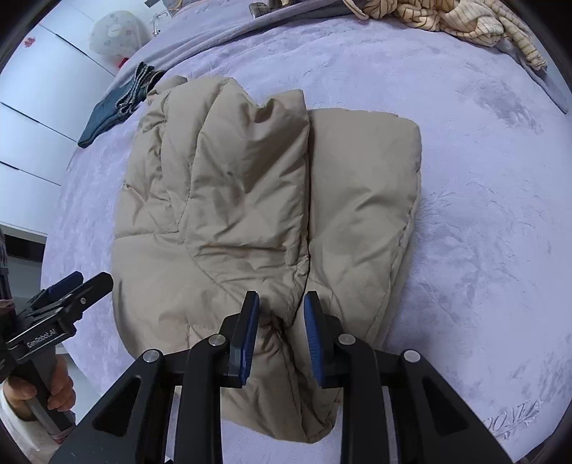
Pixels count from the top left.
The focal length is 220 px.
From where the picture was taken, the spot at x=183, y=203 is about 5.5 inches away.
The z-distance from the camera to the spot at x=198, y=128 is 4.9 inches.
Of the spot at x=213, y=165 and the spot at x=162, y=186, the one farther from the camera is the spot at x=162, y=186.
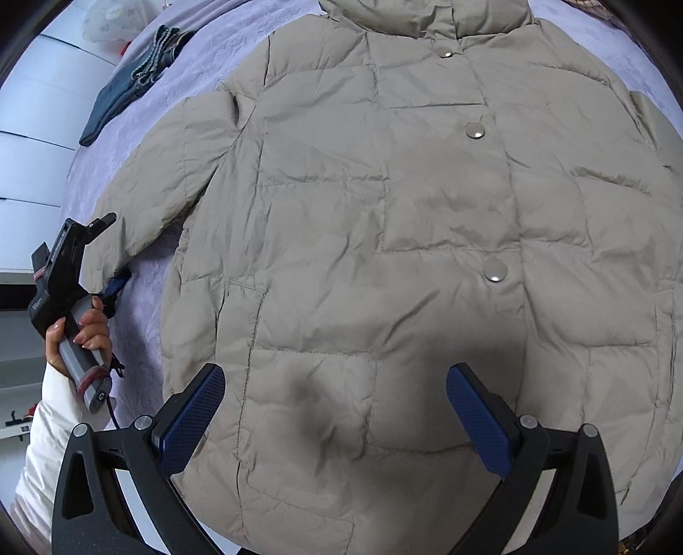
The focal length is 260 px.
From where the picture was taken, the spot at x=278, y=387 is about 7.3 inches away.
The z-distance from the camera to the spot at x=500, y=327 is 5.2 inches.
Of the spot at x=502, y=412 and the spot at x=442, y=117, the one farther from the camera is the spot at x=442, y=117.
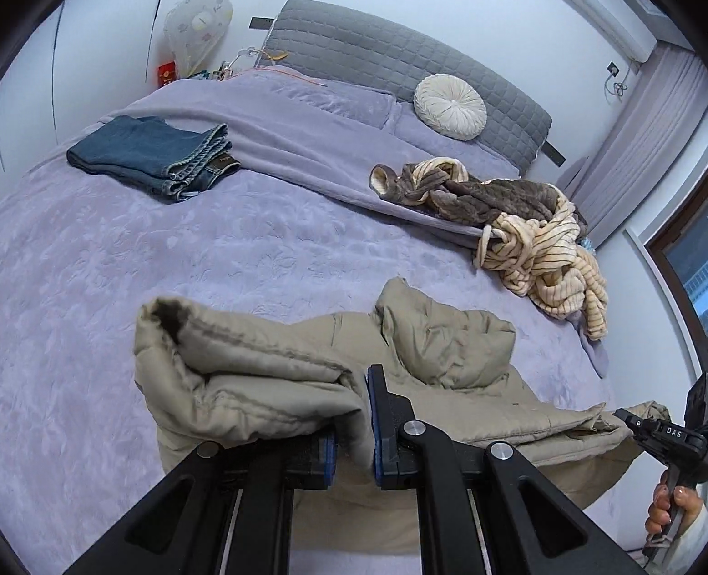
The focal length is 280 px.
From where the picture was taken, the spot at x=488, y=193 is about 21.3 inches away.
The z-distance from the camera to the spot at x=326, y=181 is 22.2 inches.
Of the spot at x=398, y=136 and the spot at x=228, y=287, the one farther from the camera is the spot at x=398, y=136.
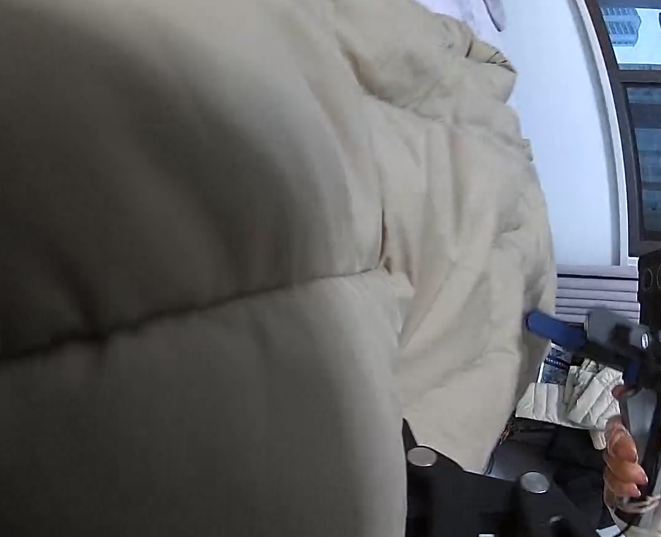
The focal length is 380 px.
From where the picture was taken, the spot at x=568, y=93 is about 42.6 inches away.
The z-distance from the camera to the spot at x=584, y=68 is 40.1 inches.
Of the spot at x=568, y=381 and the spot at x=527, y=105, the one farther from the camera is the spot at x=527, y=105.
